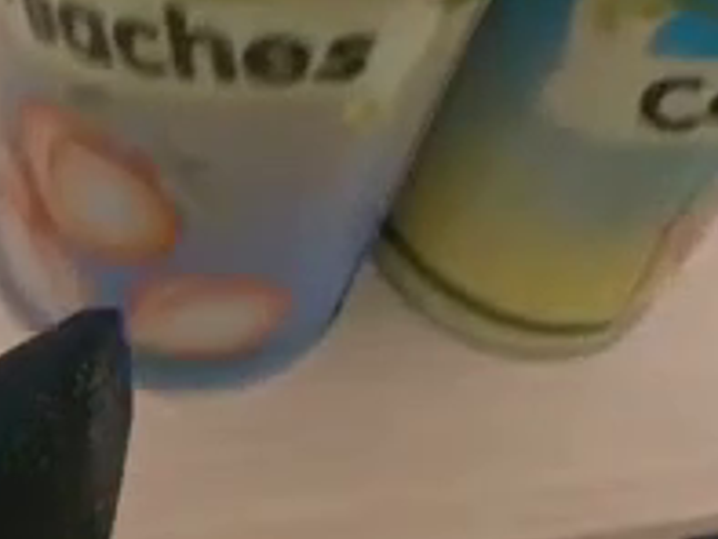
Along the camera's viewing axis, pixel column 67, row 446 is 9 cm out.
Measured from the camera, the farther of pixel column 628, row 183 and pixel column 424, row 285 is pixel column 424, row 285.
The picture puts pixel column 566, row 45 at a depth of 17 cm.
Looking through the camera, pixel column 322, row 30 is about 13 cm away.
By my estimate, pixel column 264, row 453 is 20 cm from the camera.
